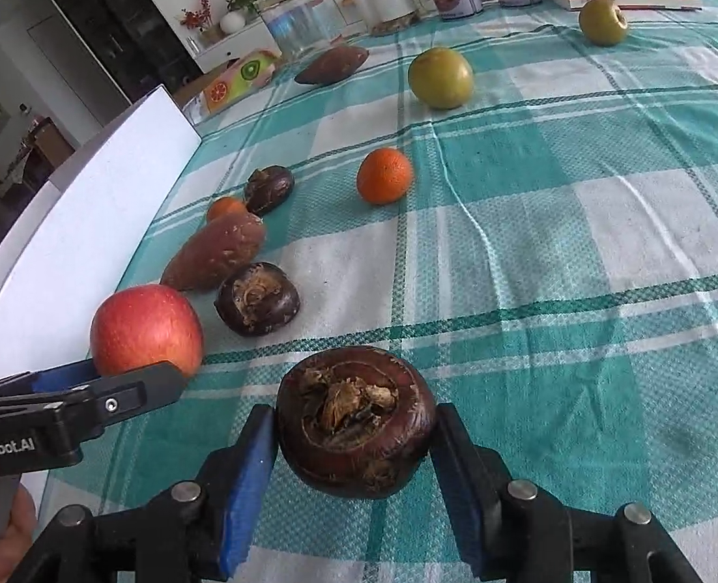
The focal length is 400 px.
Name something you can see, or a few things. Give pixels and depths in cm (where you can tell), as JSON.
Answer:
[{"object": "dark brown water chestnut", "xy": [355, 430]}, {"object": "checked tablecloth", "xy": [638, 228], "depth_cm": 15.7}]

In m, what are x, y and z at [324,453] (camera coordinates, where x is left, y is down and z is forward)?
(0.009, 0.043, 0.101)

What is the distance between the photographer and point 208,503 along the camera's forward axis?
0.070 m

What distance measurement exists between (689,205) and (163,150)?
0.490 metres

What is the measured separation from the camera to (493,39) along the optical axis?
0.349 meters

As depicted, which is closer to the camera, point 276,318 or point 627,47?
point 276,318

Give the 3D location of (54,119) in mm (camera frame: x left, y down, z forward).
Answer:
(3100, -1820, 2954)

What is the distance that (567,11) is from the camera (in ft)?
1.143

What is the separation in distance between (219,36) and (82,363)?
3.205 m

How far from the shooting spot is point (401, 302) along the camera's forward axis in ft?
0.609

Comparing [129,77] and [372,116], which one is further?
[129,77]

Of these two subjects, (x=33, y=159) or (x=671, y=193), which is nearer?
(x=671, y=193)

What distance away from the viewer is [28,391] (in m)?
0.153

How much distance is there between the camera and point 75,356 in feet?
0.900

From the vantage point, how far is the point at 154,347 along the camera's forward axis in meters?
0.177

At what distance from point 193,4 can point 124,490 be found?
3.318m

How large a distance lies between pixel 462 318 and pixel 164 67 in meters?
3.484

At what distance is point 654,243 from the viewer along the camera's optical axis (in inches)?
5.85
